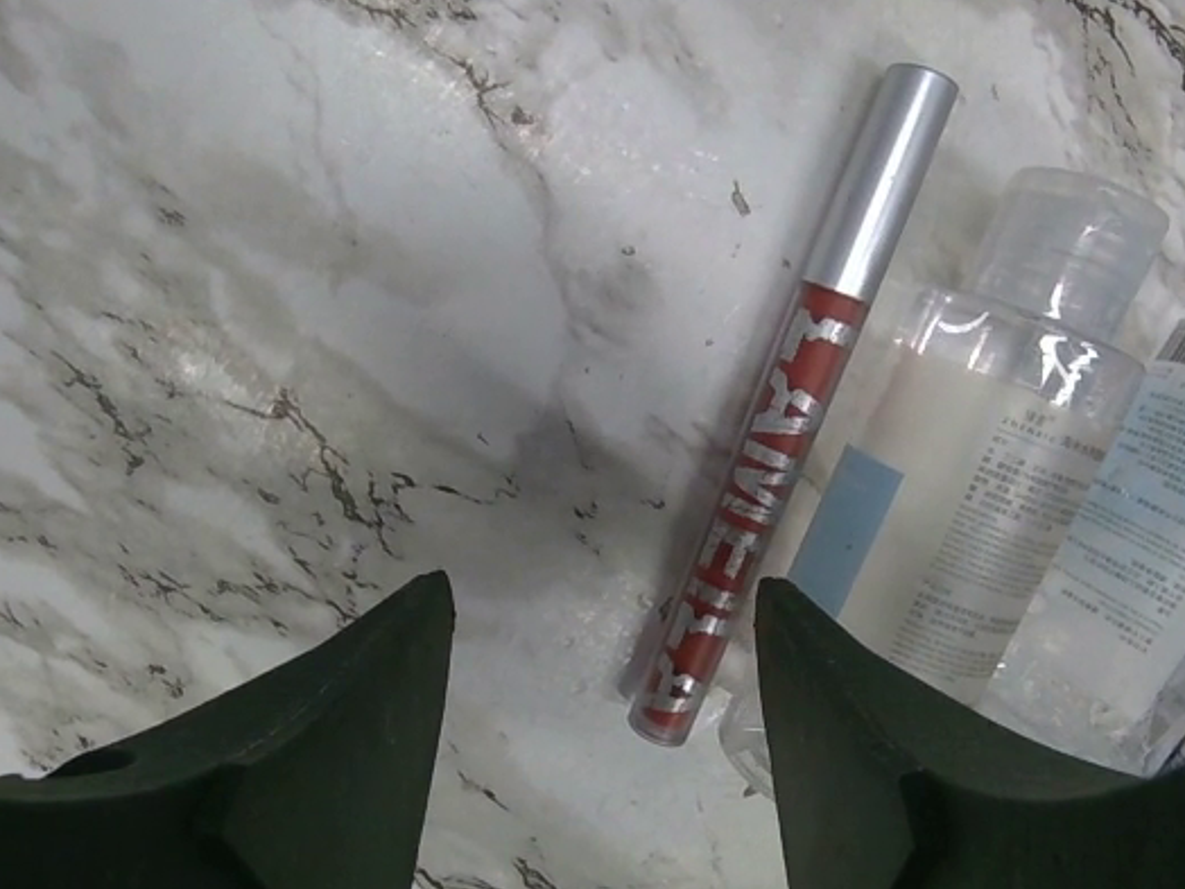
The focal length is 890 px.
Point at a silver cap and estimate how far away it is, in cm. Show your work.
Position in the image: (889, 161)
Endpoints: (837, 289), (926, 69)
Size in pixels = sqrt((926 - 837)^2 + (289 - 69)^2) = 237 px
Real size ≈ 4.0 cm
Depth = focal length * real size / size in pixels = 890 * 4.0 / 237 = 15.0 cm
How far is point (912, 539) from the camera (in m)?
0.145
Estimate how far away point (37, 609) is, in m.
0.164
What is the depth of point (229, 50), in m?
0.143
